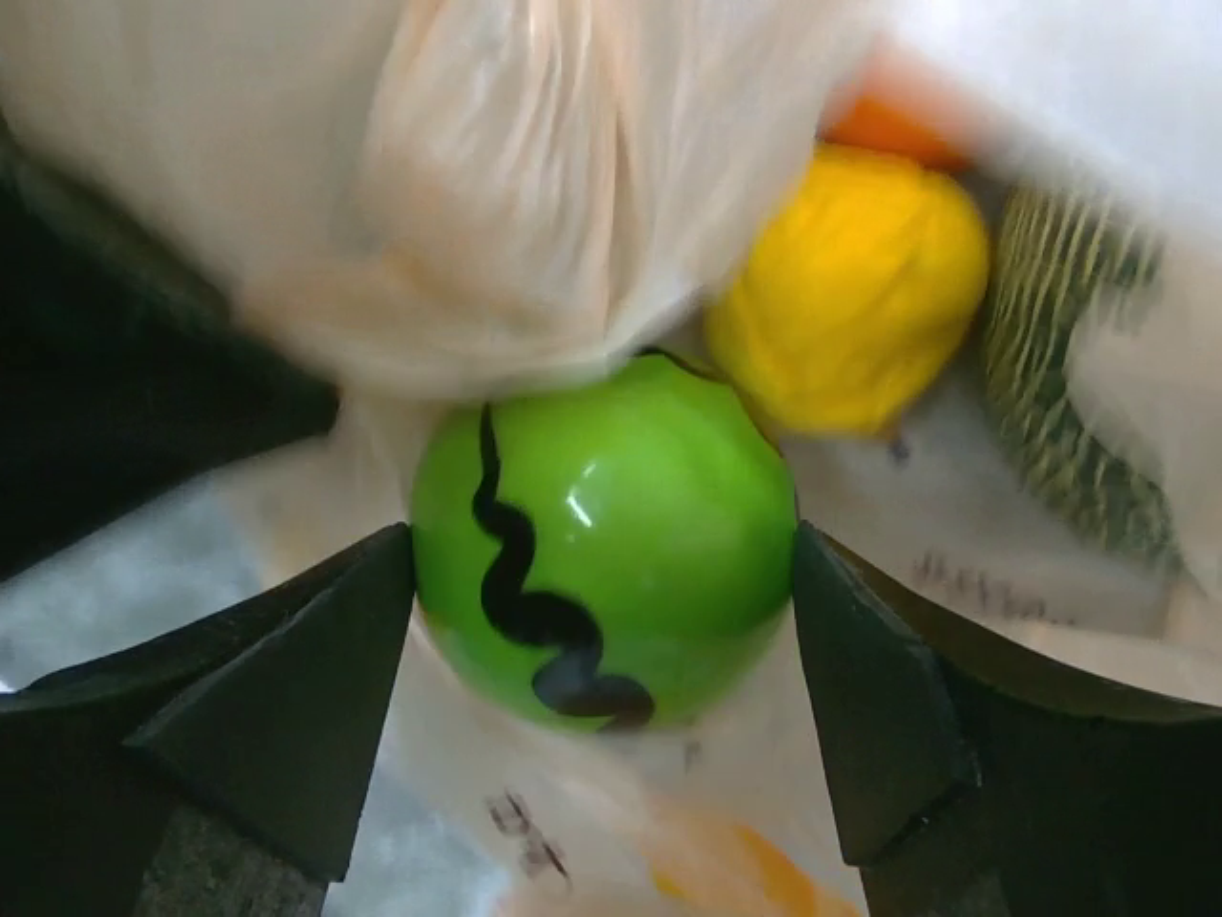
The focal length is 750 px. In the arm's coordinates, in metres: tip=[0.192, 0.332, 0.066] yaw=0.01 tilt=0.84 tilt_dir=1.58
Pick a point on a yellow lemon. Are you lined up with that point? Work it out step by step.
Yellow lemon: pixel (850, 304)
Going straight down, the gripper lands at: (599, 549)
Offset right in the image ≈ 0.051 m
Offset up in the image ≈ 0.049 m
Image right, in the arm's axes = (cos(yaw), sin(yaw)) = (cos(0.01), sin(0.01)) = (1.000, 0.010)
Image up, in the arm's axes = (-sin(yaw), cos(yaw)) = (-0.010, 1.000)
Move = offset right × image right + offset up × image up = 0.051 × (1.000, 0.010) + 0.049 × (-0.010, 1.000) = (0.051, 0.050) m
Target = tip + move = (0.192, 0.332) + (0.051, 0.050) = (0.243, 0.382) m
Length of the move = √(0.051² + 0.050²) = 0.071 m
Lined up (within 0.02 m)? 0.071 ≥ 0.02, so no
